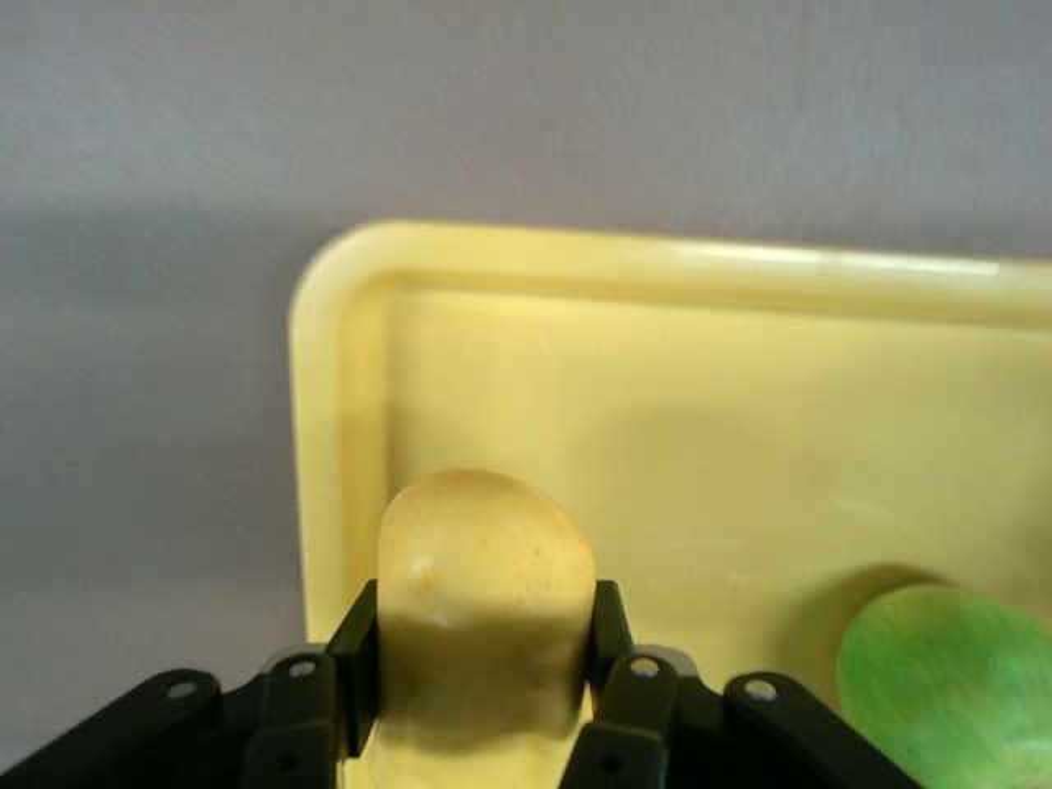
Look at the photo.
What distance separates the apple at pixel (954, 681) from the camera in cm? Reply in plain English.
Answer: Roughly 20.9cm.
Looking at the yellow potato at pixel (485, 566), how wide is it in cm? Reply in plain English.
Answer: I'd put it at 4.5cm.
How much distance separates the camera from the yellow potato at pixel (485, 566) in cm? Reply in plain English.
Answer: Estimated at 12.5cm.
